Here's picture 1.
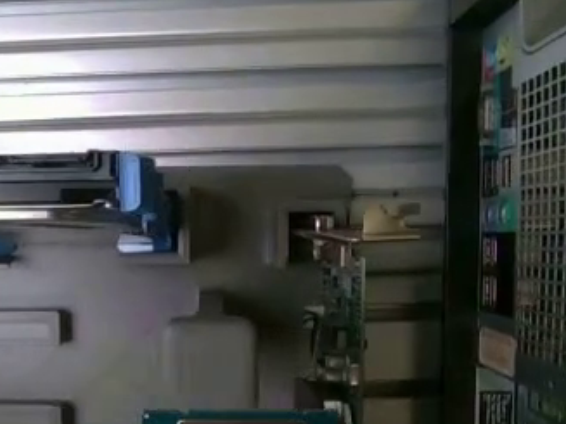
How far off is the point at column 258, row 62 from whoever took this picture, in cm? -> About 35.1 centimetres.
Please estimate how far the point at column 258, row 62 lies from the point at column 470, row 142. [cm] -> About 10.8 centimetres.
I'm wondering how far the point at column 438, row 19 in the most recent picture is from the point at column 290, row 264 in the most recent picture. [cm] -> About 14.7 centimetres.
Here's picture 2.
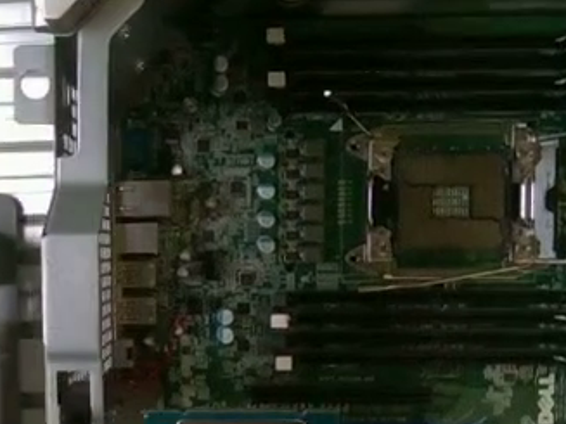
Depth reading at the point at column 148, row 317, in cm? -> About 32.8 centimetres.
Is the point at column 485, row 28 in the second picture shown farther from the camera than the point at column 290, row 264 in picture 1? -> Yes.
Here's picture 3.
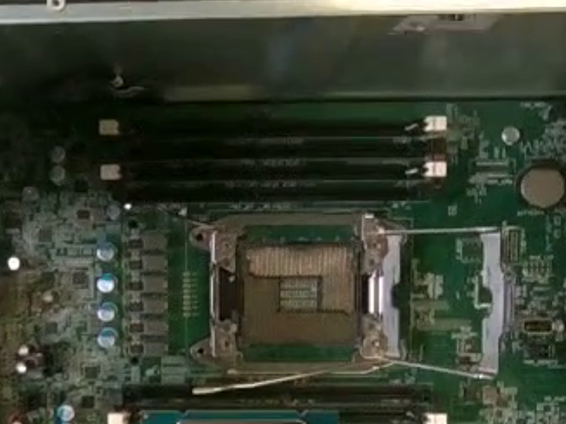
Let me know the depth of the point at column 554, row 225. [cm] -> About 35.1 centimetres.
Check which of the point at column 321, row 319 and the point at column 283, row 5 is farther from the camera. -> The point at column 321, row 319.
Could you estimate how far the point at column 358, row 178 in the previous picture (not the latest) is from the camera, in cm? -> About 35.7 centimetres.
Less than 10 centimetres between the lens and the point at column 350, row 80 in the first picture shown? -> No.
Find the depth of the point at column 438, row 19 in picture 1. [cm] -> About 36.0 centimetres.
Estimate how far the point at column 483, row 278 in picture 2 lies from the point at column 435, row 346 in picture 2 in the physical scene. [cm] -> About 4.2 centimetres.
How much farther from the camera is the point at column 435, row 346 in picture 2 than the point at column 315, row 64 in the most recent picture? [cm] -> 6.6 centimetres.
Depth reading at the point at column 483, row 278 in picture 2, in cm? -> About 35.9 centimetres.
